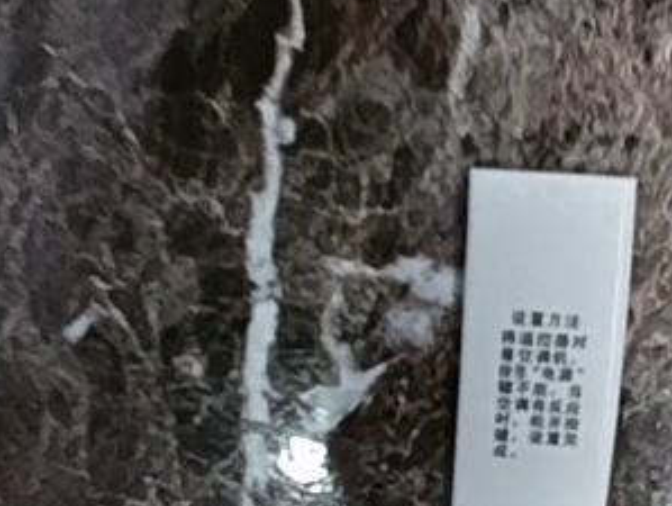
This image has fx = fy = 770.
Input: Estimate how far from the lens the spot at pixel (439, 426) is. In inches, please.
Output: 5.5 in
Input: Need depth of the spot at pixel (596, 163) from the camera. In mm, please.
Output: 130 mm
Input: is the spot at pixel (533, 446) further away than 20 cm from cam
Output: no
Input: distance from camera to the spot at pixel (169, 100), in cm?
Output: 14.6 cm
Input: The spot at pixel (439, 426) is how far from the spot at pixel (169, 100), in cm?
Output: 8.1 cm
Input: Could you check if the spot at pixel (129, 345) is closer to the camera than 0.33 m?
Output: yes
